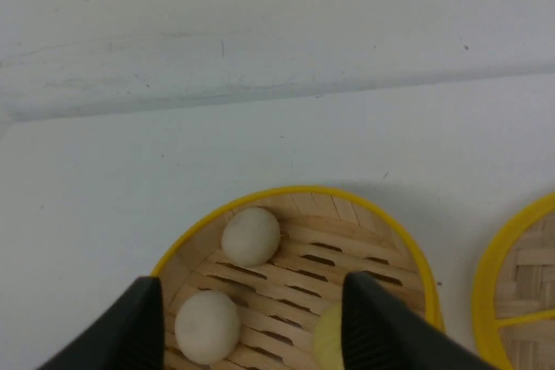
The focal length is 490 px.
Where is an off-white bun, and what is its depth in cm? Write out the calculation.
Location: (206, 323)
Edge pixels: (175, 338), (238, 317)
Span in the image = sqrt((238 - 175)^2 + (338 - 317)^2) = 66 px
Real span: about 4.9 cm
Distance = focal length * real span / span in the image = 490 * 4.9 / 66 = 36.4 cm
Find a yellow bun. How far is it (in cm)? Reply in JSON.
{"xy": [326, 331], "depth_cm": 32.2}
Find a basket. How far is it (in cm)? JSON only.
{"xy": [341, 238], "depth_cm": 41.0}
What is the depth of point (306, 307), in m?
0.382
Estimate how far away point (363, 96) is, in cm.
57.1
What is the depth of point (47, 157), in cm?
76.0
